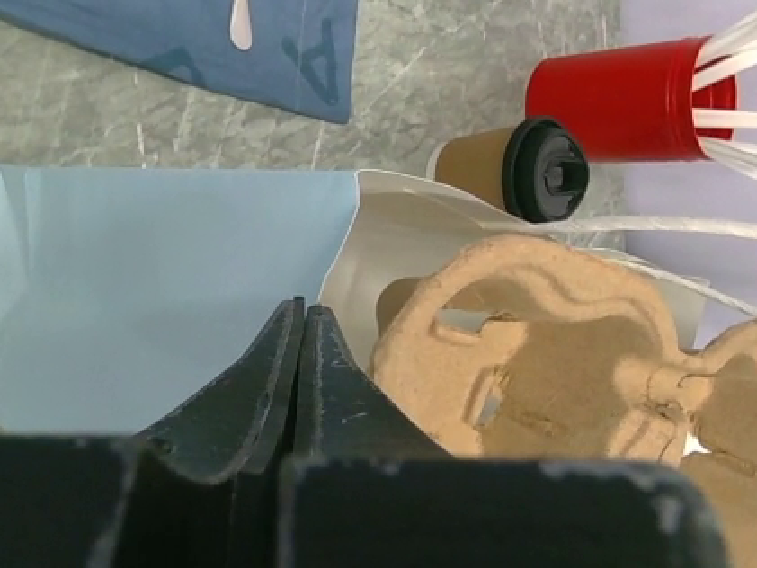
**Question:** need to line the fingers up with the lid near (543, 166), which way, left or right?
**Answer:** right

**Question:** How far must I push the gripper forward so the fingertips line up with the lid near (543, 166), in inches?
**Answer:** 11.1 inches

